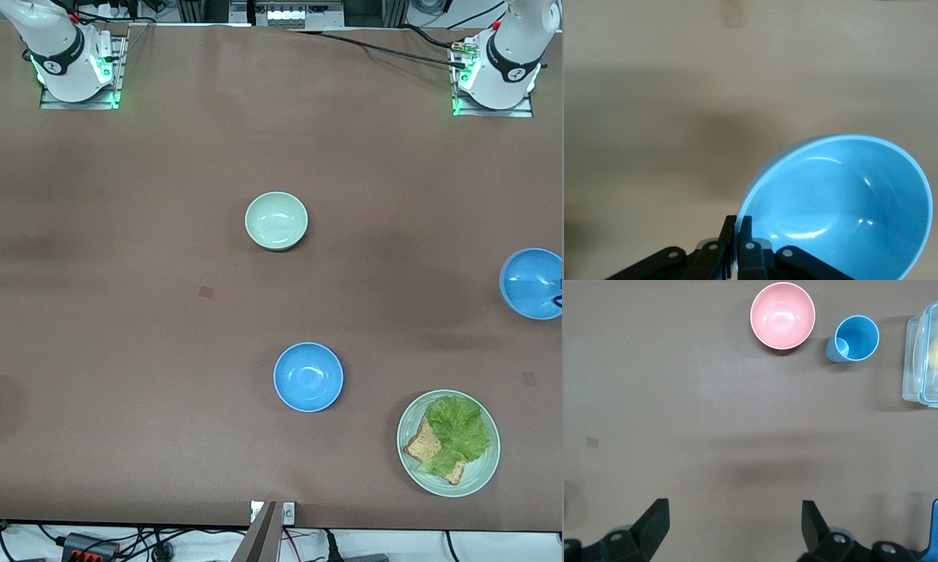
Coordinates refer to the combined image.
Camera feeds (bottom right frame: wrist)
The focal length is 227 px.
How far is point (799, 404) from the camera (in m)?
0.54
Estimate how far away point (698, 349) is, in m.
0.53
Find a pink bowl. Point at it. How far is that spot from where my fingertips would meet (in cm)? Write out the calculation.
Where the fingertips would meet: pixel (737, 504), depth ≈ 16.4 cm
Pink bowl: pixel (783, 314), depth ≈ 50.5 cm
Forward = object depth − fingertip depth = 50.5 − 16.4 = 34.1 cm
Right of the fingertips ≈ 8.0 cm
Down from the fingertips ≈ -30.2 cm
Straight-line distance = √(forward² + right² + down²) = √(34.1² + 8.0² + (-30.2)²) = 46.2 cm
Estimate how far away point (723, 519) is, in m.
0.57
